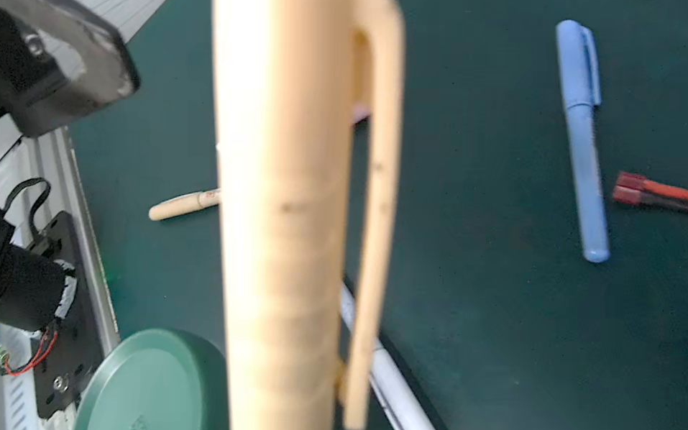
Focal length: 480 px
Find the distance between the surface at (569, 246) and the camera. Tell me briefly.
Roughly 0.262 meters from the viewpoint.

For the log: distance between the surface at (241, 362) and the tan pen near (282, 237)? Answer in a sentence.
The distance is about 0.016 meters.

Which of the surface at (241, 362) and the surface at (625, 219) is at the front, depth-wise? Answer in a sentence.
The surface at (241, 362) is closer.

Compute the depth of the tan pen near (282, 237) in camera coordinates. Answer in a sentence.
Its depth is about 0.048 meters.

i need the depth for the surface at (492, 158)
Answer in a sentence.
It's about 0.300 meters away.

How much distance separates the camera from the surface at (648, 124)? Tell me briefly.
Looks like 0.271 meters.

